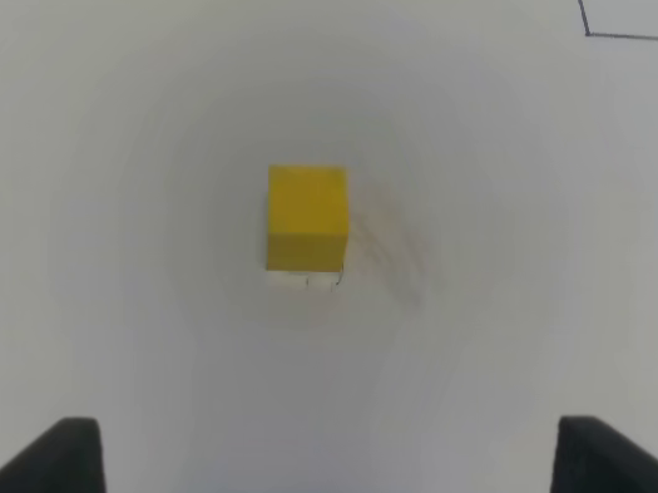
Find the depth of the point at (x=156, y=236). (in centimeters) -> It's 39.3 cm away.
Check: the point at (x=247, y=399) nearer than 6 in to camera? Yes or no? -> No.
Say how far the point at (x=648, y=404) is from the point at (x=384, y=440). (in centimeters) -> Best guess: 13.1 cm.
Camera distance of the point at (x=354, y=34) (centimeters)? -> It's 47.7 cm away.
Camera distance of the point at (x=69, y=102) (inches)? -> Roughly 17.0 in.
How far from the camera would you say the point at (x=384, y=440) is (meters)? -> 0.351 m from the camera.
